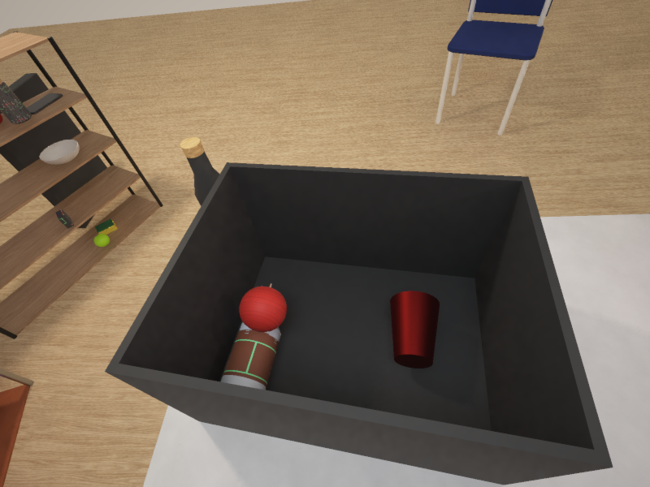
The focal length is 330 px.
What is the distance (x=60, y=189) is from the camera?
1.66 metres

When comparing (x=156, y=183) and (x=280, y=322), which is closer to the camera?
(x=280, y=322)

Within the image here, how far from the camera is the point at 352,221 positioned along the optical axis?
0.51 meters

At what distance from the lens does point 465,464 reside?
32.5 centimetres

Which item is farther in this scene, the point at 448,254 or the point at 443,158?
the point at 443,158

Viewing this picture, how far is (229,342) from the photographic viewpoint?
0.52 metres

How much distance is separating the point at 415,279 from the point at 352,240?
0.14m

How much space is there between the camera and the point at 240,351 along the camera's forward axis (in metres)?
0.46

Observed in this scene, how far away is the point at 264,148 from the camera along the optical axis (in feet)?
6.99

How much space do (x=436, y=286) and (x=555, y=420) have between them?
11.54 inches

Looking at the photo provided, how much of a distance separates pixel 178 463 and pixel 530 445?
42.3 centimetres

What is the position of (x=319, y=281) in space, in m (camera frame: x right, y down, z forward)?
(-0.009, 0.068, 0.591)

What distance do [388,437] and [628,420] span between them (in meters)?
0.36

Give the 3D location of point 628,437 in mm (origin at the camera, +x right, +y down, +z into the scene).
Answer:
(378, 243, 409)

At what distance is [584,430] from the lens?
240 millimetres

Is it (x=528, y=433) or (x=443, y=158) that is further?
(x=443, y=158)

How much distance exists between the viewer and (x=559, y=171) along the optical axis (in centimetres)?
175.6
